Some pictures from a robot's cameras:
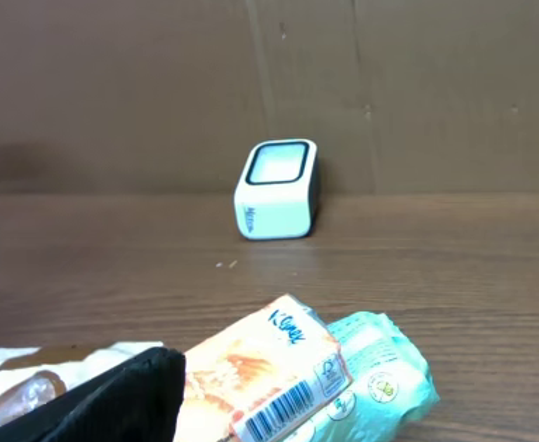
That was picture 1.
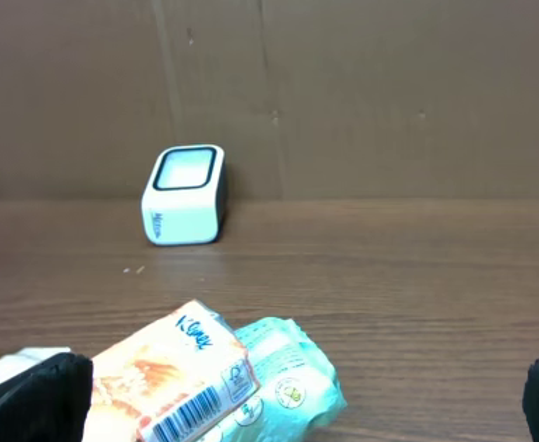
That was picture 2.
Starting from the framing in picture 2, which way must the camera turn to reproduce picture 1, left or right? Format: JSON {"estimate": "left"}
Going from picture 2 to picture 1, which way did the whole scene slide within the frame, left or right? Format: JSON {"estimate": "right"}
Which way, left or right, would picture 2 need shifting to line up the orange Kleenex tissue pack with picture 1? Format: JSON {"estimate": "right"}
